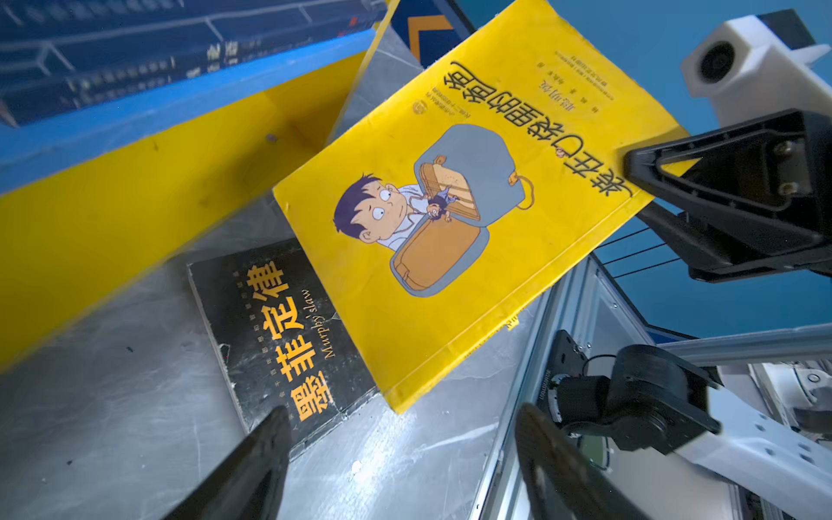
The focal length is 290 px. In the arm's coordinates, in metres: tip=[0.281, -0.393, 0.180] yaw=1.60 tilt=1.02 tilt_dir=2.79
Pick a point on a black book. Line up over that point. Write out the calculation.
Black book: pixel (287, 352)
Going straight down, the gripper lands at: (286, 414)
Gap right in the picture ≈ -0.009 m
Gap up in the picture ≈ 0.039 m
Picture right, in the arm's axes = (cos(yaw), sin(yaw)) = (cos(1.60), sin(1.60)) = (-0.029, 1.000)
Picture up, in the arm's axes = (-sin(yaw), cos(yaw)) = (-1.000, -0.029)
Move = gap right × picture right + gap up × picture up = -0.009 × (-0.029, 1.000) + 0.039 × (-1.000, -0.029) = (-0.039, -0.010) m
New position = tip + move = (0.281, -0.393) + (-0.039, -0.010) = (0.242, -0.403) m
Distance to move = √((-0.039)² + (-0.010)²) = 0.040 m
Already lined up (within 0.02 m)? 0.040 ≥ 0.02, so no
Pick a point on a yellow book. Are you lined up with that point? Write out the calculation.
Yellow book: pixel (466, 193)
Going straight down, the gripper lands at: (286, 414)
Gap right in the picture ≈ 0.042 m
Gap up in the picture ≈ 0.102 m
Picture right, in the arm's axes = (cos(yaw), sin(yaw)) = (cos(1.60), sin(1.60)) = (-0.029, 1.000)
Picture up, in the arm's axes = (-sin(yaw), cos(yaw)) = (-1.000, -0.029)
Move = gap right × picture right + gap up × picture up = 0.042 × (-0.029, 1.000) + 0.102 × (-1.000, -0.029) = (-0.103, 0.039) m
New position = tip + move = (0.281, -0.393) + (-0.103, 0.039) = (0.178, -0.354) m
Distance to move = √((-0.103)² + 0.039²) = 0.110 m
Lined up (within 0.02 m)? 0.110 ≥ 0.02, so no
